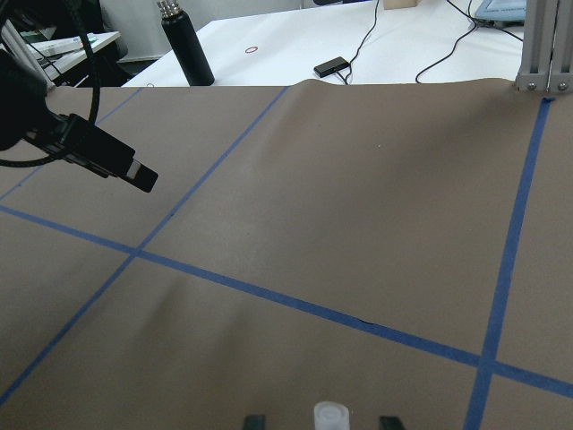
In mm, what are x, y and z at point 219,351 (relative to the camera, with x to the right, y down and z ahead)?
(-61, 126, 375)

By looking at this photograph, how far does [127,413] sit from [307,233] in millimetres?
240

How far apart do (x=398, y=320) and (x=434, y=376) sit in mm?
54

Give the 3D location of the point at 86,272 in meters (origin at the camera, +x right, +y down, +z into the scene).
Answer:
(-0.249, 0.074, 0.514)

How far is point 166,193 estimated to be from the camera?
594mm

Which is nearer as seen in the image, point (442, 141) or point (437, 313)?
point (437, 313)

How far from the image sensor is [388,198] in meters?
0.456

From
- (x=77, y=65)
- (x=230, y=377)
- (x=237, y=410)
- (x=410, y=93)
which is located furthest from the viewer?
(x=77, y=65)

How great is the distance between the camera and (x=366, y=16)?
1159mm

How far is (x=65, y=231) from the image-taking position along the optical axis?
59.7cm

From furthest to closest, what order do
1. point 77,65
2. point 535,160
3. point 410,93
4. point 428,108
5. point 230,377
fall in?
1. point 77,65
2. point 410,93
3. point 428,108
4. point 535,160
5. point 230,377

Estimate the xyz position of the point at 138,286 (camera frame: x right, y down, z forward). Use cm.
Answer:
(-16.9, 8.3, 46.9)

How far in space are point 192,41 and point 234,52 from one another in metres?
0.235

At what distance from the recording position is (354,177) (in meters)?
0.498

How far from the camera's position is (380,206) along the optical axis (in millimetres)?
450

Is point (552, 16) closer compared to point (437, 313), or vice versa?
point (437, 313)

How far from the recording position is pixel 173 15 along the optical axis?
992 millimetres

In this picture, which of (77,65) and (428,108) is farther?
(77,65)

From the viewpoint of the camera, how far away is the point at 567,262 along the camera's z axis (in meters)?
0.341

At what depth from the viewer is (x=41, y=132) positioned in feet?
1.128

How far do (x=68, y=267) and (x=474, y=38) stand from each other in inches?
35.05

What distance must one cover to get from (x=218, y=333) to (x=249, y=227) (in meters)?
0.140

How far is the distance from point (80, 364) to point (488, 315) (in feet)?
1.250
